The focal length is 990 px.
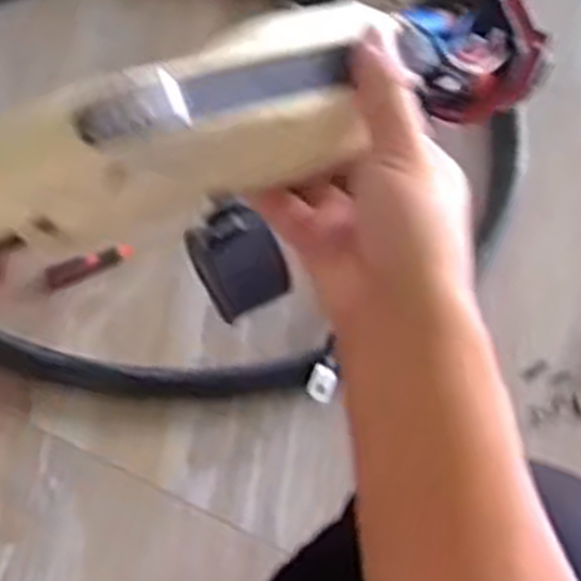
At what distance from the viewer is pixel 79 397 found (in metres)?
0.990

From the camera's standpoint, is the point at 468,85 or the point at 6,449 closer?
the point at 468,85

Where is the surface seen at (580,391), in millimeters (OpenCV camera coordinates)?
(301, 105, 1062)

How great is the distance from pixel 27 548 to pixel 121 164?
65.0 centimetres

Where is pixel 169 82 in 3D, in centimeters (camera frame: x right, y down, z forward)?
(-4.8, -8.1, 38.7)

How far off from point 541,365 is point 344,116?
0.685 m

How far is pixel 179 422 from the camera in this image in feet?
3.250

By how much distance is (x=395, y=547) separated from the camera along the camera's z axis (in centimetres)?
40.9

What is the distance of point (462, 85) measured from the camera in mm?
492

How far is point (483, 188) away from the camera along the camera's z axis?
3.622ft

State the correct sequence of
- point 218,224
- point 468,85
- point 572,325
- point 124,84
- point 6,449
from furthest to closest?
point 572,325 > point 6,449 > point 218,224 > point 468,85 > point 124,84

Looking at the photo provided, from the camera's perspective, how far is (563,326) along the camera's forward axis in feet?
3.548

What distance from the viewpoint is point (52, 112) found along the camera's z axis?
1.224 feet

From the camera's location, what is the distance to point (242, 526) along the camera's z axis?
38.57 inches

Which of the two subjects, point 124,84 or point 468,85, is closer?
point 124,84

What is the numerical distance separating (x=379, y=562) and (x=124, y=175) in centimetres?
19.3

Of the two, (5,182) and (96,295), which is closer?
(5,182)

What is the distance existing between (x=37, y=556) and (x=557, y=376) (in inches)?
22.25

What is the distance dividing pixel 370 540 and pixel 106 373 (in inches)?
24.23

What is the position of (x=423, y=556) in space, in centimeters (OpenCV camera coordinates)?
(5.3, 10.6, 40.0)

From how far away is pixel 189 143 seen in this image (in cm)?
39.8

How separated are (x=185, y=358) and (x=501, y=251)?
1.333 ft

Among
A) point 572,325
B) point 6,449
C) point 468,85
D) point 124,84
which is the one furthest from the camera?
point 572,325
